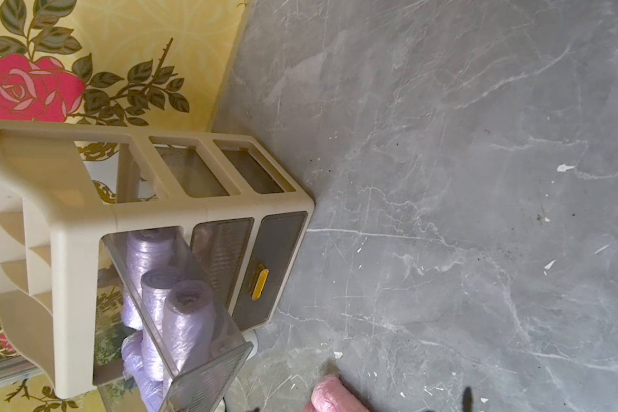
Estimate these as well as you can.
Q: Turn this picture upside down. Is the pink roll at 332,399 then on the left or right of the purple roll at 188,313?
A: Left.
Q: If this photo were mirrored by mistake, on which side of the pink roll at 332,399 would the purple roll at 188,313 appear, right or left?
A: Right.
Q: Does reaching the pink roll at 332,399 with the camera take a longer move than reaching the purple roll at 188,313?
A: Yes.
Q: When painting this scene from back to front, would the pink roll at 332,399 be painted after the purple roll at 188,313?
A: No.
